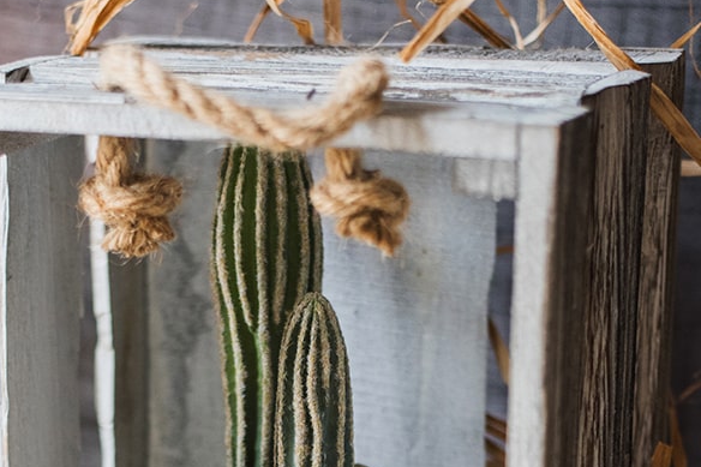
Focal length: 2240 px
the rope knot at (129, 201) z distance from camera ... 31 in
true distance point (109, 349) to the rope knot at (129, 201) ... 5 in
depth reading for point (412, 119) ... 28 in
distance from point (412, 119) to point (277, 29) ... 9 in
